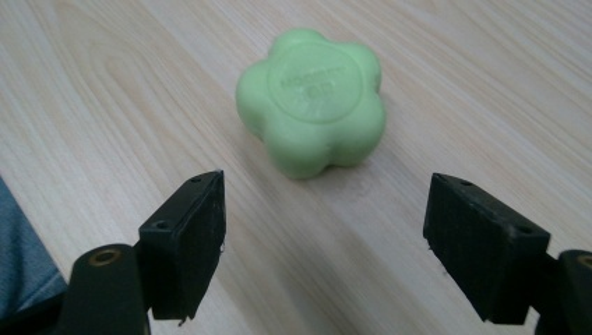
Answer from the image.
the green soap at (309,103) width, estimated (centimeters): 6
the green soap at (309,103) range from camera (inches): 5
